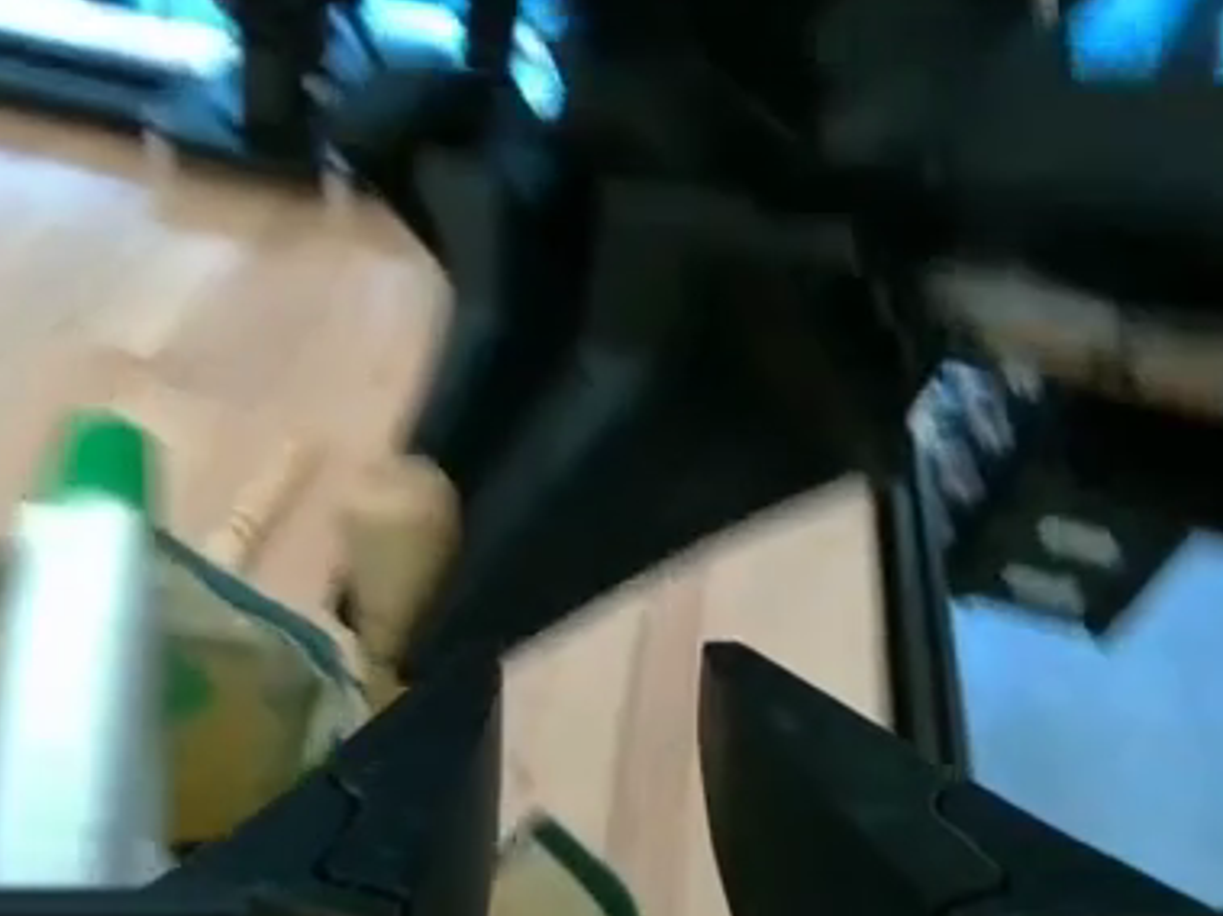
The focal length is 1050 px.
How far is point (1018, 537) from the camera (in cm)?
64.4
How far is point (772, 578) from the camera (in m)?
0.429
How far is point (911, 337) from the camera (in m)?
0.142
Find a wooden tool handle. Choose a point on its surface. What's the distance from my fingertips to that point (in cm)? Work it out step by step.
Where the fingertips would meet: pixel (596, 686), depth ≈ 11.0 cm
Wooden tool handle: pixel (401, 524), depth ≈ 15.1 cm
Ahead = object depth − fingertip depth = 15.1 − 11.0 = 4.1 cm
Right of the fingertips ≈ -2.4 cm
Down from the fingertips ≈ -1.6 cm
Total distance = √(ahead² + right² + down²) = √(4.1² + (-2.4)² + (-1.6)²) = 5.0 cm
